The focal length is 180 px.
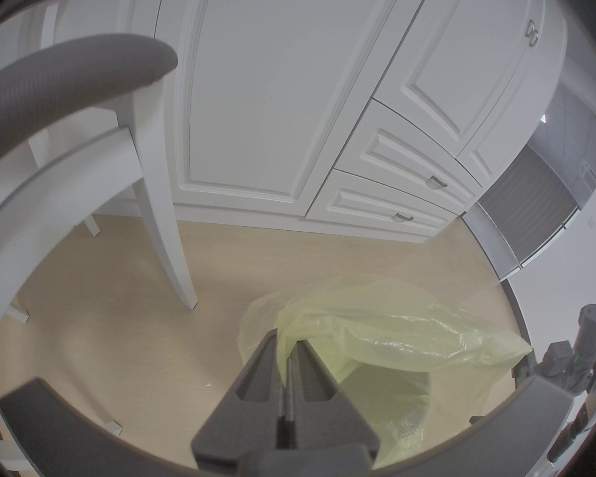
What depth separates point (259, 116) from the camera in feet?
0.963

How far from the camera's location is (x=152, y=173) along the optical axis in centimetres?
11.1

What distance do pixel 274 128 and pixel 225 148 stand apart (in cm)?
10.8

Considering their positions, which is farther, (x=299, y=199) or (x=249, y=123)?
(x=299, y=199)

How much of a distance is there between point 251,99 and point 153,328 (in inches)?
19.46

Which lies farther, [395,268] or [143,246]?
[395,268]

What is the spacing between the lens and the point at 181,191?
0.380 metres

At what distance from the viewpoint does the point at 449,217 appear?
736 mm

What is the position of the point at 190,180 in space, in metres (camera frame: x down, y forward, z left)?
(-0.137, 0.367, 0.248)

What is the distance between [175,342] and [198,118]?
17.67 inches

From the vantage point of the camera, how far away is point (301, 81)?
0.255m

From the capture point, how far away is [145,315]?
295 millimetres

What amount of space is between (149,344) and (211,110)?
47.9 centimetres

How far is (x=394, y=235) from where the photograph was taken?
779 mm

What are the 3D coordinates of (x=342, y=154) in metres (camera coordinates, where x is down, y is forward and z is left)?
(-0.195, 0.394, -0.106)

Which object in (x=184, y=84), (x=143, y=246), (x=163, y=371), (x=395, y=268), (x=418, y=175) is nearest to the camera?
(x=184, y=84)

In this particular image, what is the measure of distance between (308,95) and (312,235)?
1.453 ft

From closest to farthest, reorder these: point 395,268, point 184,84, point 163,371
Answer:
point 184,84 → point 163,371 → point 395,268

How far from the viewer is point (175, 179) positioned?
351 mm

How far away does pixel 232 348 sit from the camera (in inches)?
13.26

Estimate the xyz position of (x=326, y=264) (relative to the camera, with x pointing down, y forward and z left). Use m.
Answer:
(0.084, 0.585, -0.092)

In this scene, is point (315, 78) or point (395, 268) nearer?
point (315, 78)

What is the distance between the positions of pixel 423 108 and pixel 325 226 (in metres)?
0.454
